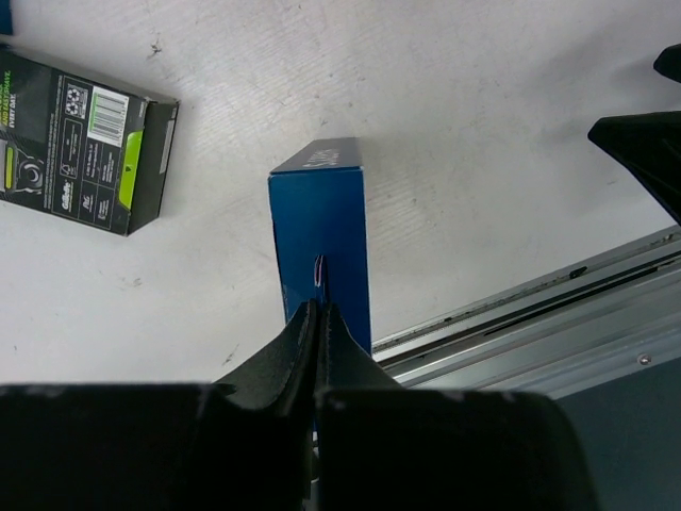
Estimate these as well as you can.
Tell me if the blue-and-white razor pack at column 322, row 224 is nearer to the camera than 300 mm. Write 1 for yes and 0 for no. 1
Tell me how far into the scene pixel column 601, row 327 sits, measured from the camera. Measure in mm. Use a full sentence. In camera coordinates, pixel column 601, row 327 has a depth of 373 mm.
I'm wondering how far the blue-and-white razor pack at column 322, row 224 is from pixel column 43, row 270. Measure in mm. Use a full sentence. Going straight from pixel column 43, row 270 to the blue-and-white razor pack at column 322, row 224 covers 324 mm.
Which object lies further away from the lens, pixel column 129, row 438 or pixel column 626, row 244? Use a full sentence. Checking pixel column 129, row 438 against pixel column 626, row 244, the farther from the camera turns out to be pixel column 626, row 244.
